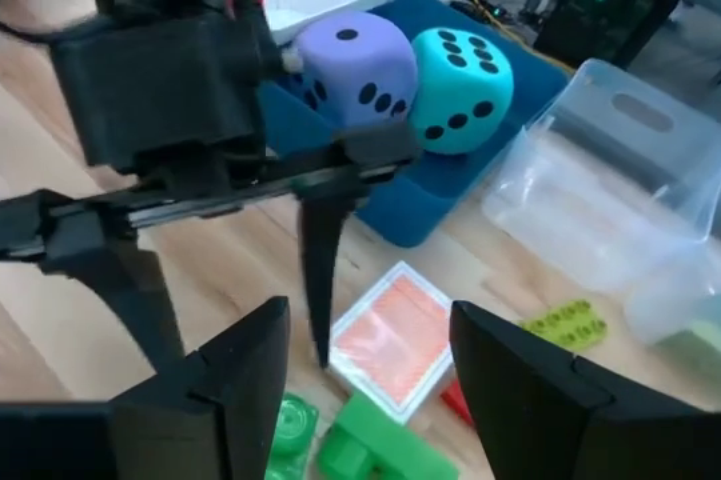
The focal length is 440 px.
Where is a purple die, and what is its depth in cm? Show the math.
Position in the image: (358, 82)
Edge pixels: (305, 68), (415, 68)
Span in pixels = 415 - 305 = 110 px
True span ≈ 8.3 cm
Depth = focal length · true span / span in pixels = 440 · 8.3 / 110 = 33.2 cm
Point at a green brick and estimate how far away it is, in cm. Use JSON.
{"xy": [370, 446], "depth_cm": 21.2}
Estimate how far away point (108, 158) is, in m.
0.126
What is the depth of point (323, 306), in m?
0.193
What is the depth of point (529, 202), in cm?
39.0
